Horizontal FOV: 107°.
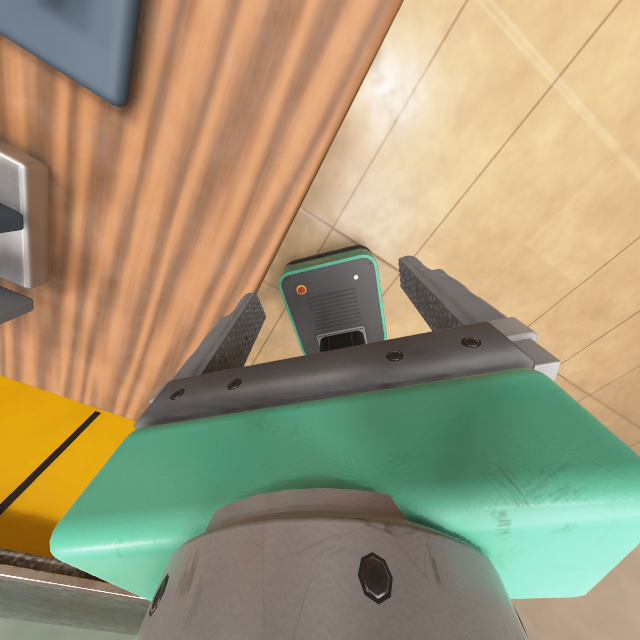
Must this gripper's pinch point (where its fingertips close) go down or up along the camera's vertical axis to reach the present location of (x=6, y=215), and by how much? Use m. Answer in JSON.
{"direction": "up", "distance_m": 0.128}

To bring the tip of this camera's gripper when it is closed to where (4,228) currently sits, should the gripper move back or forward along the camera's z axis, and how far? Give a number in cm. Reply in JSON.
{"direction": "forward", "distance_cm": 16.1}

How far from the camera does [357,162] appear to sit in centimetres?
106.0

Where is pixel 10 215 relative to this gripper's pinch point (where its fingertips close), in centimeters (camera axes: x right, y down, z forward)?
(-46.2, -13.0, 16.2)

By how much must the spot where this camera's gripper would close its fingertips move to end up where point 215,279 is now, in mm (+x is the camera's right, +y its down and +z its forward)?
(-209, -55, 271)

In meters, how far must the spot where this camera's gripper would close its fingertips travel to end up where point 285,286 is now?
0.938

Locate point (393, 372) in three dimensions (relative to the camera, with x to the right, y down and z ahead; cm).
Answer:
(2.0, 1.4, 6.2)

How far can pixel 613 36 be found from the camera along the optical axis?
85.0cm

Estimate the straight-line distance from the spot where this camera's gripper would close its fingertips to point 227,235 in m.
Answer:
0.311

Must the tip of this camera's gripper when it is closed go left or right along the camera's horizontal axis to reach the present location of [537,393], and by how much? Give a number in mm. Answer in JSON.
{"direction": "right", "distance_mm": 38}

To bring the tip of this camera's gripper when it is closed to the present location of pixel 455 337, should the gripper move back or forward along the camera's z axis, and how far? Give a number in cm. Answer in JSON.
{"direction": "back", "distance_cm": 11.6}

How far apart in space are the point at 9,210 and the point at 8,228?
2.7cm

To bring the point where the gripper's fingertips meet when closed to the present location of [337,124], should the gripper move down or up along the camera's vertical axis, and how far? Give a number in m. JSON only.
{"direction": "up", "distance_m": 0.256}

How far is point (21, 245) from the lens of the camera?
39.1 centimetres

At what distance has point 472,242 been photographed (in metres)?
1.219

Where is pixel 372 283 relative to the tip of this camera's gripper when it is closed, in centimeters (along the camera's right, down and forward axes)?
(23.6, -14.4, 89.5)

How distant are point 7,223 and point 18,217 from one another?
0.017 meters

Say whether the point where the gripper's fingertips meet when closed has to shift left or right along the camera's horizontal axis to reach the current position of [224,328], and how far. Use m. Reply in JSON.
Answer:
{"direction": "left", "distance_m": 0.062}

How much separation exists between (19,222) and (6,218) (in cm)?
1.8

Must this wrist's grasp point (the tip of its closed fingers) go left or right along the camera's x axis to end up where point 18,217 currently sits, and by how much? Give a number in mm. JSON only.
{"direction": "left", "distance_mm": 462}
